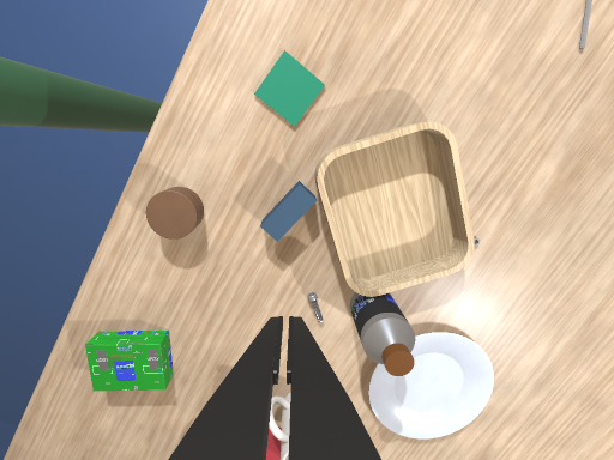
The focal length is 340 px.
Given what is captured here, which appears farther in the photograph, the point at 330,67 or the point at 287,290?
the point at 287,290

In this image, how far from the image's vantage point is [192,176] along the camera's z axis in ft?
1.317

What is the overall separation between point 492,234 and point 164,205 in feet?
1.332

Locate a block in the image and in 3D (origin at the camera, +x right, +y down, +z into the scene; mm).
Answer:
(288,211), at (-21, -21, 381)

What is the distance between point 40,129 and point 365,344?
1.375 metres

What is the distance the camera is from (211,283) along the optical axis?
1.437ft

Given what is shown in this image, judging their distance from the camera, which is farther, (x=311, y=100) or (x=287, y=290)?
(x=287, y=290)

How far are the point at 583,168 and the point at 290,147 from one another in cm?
36.6

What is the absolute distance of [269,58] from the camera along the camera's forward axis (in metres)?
0.372

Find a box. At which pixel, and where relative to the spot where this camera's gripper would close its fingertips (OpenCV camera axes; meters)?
(130,359), offset (-0.215, 0.126, 0.284)

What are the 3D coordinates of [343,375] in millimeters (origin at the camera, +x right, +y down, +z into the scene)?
(53, 210, 484)

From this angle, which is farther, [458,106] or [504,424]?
[504,424]

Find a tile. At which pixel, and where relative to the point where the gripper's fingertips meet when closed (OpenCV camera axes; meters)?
(289,89), offset (-0.011, -0.196, 0.235)

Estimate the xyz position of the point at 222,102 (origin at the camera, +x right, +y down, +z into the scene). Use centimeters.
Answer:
(-9.6, -14.5, 38.1)

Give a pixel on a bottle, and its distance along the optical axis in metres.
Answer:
(384,332), 0.357 metres

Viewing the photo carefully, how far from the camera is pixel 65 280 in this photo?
52.34 inches

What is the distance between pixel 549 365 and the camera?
0.496m

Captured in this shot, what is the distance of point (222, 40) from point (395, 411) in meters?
0.538

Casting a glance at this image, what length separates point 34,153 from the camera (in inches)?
47.27

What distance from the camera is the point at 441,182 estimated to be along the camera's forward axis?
0.414 metres

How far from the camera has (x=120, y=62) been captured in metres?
1.137

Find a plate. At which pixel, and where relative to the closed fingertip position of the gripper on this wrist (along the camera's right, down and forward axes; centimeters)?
[434,387], offset (19.6, 19.2, 35.0)

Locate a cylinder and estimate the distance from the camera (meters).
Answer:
(174,212), 0.376 meters
